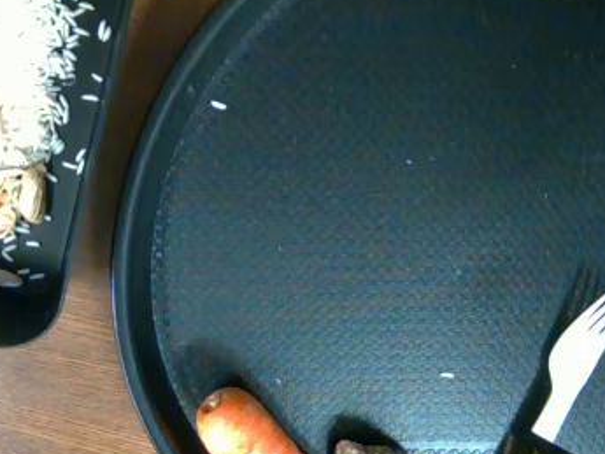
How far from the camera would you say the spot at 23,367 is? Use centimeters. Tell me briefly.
26.0 cm.

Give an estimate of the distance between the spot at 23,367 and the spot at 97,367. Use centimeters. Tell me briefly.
roughly 3.5 cm

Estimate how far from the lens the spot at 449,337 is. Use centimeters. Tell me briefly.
29.3 cm, roughly.

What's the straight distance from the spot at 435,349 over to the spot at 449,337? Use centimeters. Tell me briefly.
approx 0.9 cm

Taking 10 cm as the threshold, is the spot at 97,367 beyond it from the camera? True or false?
True

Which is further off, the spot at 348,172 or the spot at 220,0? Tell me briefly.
The spot at 348,172 lies farther out.

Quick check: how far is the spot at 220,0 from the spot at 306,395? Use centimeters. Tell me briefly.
~18.7 cm

